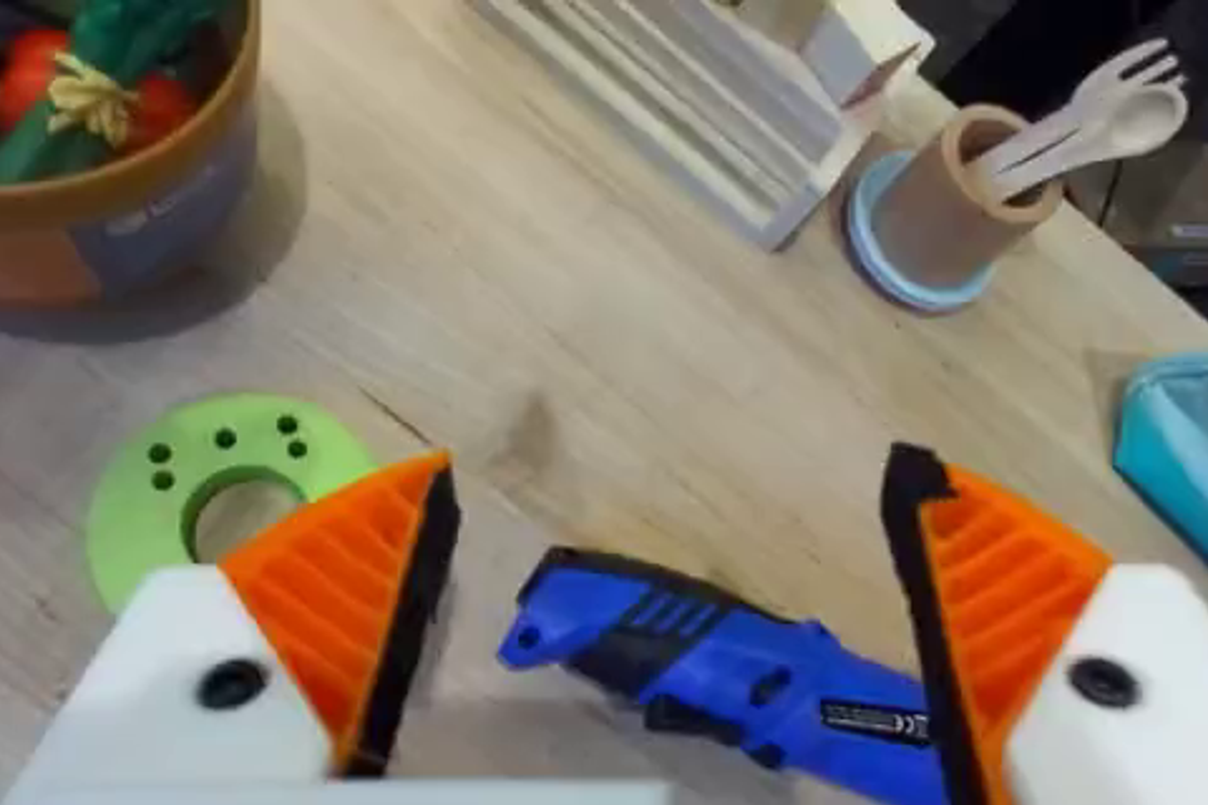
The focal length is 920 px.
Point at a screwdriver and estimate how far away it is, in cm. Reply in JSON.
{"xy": [731, 680], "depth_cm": 30.7}
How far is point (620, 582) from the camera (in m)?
0.309
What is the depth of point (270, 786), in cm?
9.9
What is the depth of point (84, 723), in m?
0.109
